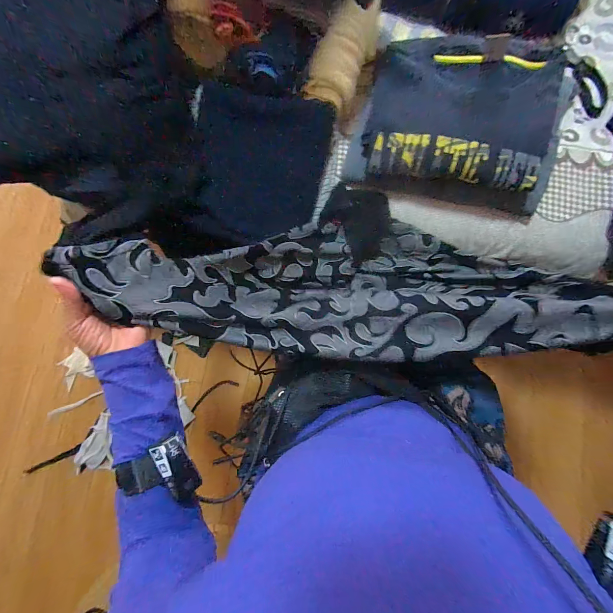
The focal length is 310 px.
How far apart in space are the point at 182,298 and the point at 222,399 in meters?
0.68

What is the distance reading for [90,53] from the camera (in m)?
0.33

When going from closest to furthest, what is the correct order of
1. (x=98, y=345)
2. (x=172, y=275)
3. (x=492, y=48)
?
1. (x=98, y=345)
2. (x=172, y=275)
3. (x=492, y=48)

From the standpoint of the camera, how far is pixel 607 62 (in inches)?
20.50

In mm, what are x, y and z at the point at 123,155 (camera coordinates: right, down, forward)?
(-214, -176, 361)

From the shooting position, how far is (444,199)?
490 millimetres

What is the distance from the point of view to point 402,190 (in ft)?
1.61

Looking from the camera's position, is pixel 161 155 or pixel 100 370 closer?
pixel 100 370

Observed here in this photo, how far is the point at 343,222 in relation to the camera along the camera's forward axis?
0.51 m

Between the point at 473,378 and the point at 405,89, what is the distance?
46.7 cm

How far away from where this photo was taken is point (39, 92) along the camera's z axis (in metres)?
0.29

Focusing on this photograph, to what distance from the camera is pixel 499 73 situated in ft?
1.47

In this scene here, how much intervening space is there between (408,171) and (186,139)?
32.2 centimetres

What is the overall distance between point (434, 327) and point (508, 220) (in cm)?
23.7

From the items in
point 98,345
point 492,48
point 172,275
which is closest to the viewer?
point 98,345

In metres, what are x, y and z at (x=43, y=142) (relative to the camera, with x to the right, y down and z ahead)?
(-0.256, -0.159, 0.300)

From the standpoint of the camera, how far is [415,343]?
0.43 metres

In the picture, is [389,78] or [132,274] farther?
[389,78]

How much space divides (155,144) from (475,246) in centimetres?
50.6

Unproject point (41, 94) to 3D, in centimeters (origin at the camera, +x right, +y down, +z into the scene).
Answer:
(-25.3, -20.3, 29.6)

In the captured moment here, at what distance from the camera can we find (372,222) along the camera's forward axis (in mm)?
511

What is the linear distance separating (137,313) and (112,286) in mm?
40

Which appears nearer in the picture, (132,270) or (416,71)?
(132,270)
